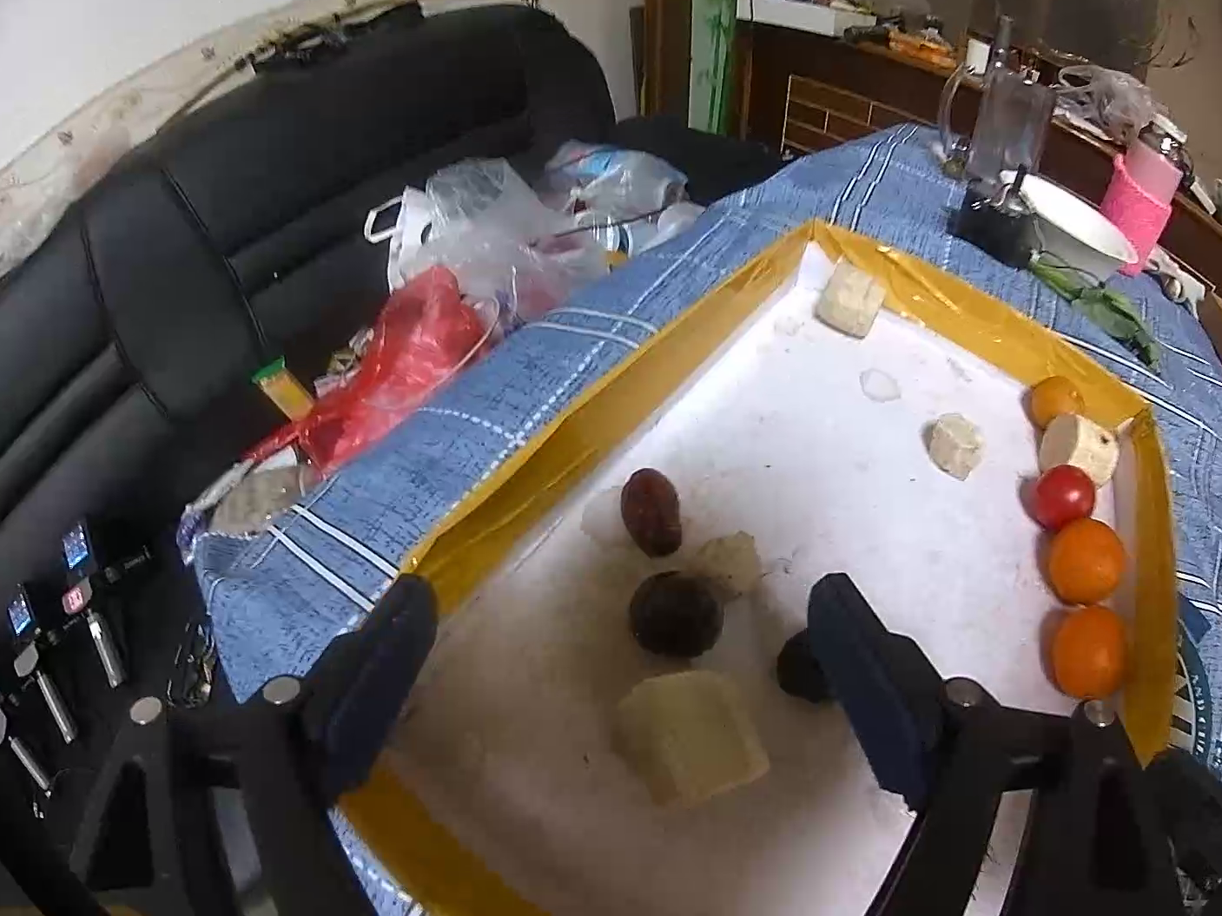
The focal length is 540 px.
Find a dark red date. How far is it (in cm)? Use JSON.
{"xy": [651, 511], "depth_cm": 16.6}
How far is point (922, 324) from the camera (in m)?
0.254
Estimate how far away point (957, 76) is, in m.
0.364
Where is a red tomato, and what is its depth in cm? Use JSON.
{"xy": [1062, 496], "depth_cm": 16.4}
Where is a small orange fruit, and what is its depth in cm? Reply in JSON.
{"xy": [1056, 398], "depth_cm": 20.1}
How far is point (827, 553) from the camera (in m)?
0.174
